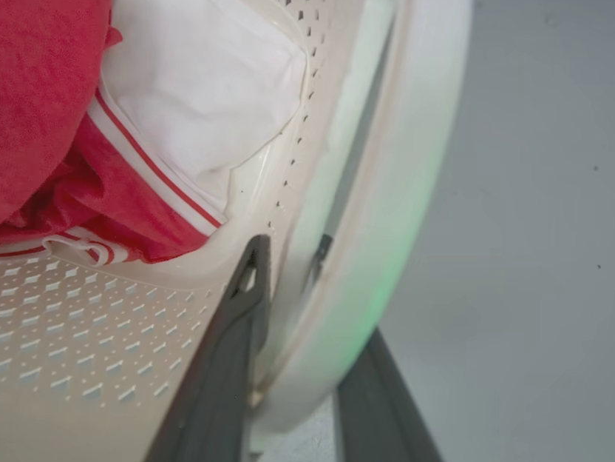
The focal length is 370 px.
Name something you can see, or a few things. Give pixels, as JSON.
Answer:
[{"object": "handle", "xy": [405, 183]}]

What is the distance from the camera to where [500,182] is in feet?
0.776

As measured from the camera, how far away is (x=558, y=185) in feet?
0.777

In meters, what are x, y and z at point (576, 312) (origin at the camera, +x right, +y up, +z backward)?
(0.175, -0.053, -0.245)

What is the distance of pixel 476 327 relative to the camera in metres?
0.245

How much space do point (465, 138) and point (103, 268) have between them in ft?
0.790

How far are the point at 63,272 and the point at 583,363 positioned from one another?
1.103 feet

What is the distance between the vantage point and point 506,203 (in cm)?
23.8

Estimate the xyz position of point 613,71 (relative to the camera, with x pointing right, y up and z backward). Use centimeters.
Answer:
(19.0, 9.9, -23.0)

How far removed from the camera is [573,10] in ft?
0.743

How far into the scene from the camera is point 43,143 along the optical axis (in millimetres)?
183

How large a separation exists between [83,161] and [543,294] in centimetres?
30.3

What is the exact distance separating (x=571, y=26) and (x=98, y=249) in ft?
1.064

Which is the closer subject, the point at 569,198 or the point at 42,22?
the point at 42,22

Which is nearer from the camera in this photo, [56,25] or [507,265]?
[56,25]

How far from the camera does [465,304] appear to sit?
244 mm

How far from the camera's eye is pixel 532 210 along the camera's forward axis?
0.238 m

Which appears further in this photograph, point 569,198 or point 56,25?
point 569,198
